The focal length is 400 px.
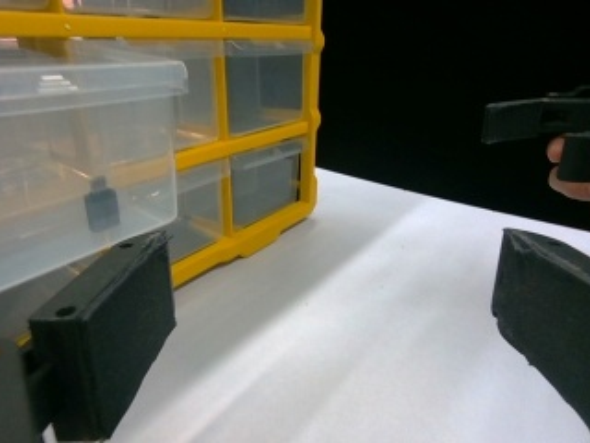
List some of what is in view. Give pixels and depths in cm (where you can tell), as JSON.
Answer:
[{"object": "pulled-out clear drawer", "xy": [30, 174]}, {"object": "yellow drawer cabinet", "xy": [268, 154], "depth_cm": 39.4}]

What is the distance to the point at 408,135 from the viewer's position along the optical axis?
124.5 centimetres

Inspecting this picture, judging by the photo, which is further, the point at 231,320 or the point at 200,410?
the point at 231,320

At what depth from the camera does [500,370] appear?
282 millimetres

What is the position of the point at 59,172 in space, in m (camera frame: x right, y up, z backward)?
(-0.091, 0.019, -0.156)

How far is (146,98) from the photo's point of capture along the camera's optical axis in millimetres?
163

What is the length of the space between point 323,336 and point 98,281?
25.7 cm

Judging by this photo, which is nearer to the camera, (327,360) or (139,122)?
(139,122)

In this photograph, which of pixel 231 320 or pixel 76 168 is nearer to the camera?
pixel 76 168

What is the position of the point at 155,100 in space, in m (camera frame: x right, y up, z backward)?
(-0.062, 0.054, -0.180)

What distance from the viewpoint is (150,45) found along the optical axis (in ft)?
0.885

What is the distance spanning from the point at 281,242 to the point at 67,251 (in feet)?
0.931

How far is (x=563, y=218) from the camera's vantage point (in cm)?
99.7

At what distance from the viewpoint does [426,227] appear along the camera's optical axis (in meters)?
0.484

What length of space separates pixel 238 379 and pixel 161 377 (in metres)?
0.051

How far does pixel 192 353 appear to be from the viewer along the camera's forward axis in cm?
28.8

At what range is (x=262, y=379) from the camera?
0.879 feet

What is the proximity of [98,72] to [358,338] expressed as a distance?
0.246 m
